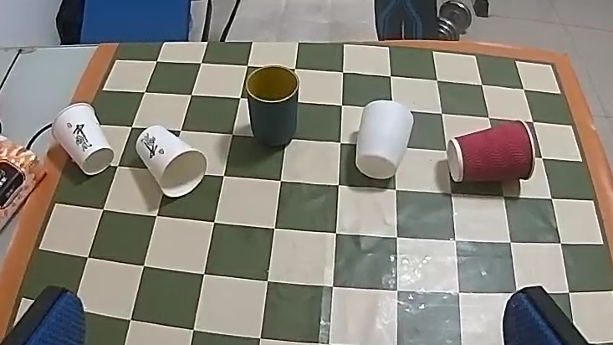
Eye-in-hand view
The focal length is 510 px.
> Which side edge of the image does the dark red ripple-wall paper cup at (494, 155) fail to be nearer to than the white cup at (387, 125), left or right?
left
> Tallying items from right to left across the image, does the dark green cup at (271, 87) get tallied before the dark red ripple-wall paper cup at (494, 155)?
no
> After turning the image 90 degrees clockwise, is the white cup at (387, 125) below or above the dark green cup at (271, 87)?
below
